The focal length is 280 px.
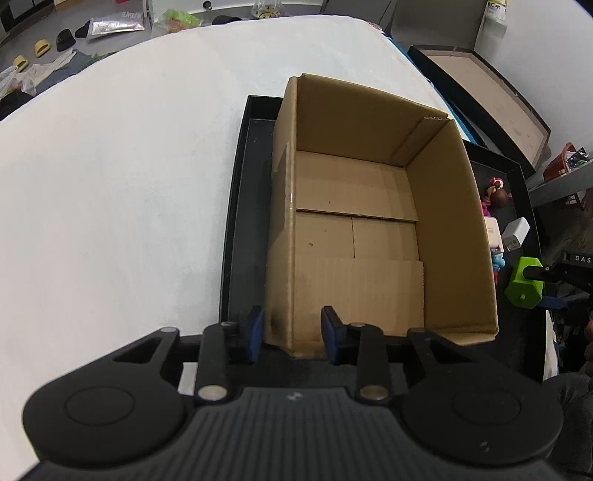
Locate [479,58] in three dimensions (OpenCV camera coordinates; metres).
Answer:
(0.582, -0.599, 0.567)

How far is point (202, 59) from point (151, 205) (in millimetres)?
235

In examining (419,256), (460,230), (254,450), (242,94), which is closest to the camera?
(254,450)

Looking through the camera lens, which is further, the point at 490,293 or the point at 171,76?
the point at 171,76

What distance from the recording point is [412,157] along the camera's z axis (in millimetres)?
272

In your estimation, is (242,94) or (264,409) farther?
(242,94)

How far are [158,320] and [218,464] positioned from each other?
20.1 centimetres

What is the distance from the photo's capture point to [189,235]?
9.32 inches

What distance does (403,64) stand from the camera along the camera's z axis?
37.9 cm

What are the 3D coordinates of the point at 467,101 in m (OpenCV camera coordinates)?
(0.333, -0.283, 0.402)

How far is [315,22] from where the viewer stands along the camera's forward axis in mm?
381

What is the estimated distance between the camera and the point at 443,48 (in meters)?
0.48

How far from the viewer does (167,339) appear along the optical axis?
8.5 centimetres

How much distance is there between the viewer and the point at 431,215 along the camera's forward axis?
248mm

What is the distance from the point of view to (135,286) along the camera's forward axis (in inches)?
8.37

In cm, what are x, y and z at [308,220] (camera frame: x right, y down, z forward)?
(1.2, -2.5, 25.1)

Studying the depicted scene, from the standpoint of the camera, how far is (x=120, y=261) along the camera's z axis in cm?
21.6

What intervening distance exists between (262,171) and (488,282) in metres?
0.23

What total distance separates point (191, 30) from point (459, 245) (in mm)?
488

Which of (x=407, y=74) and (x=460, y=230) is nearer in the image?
(x=460, y=230)

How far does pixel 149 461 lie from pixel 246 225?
222 millimetres

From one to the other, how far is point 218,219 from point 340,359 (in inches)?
7.21

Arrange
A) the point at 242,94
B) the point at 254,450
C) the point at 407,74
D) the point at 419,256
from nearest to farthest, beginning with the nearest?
1. the point at 254,450
2. the point at 419,256
3. the point at 242,94
4. the point at 407,74
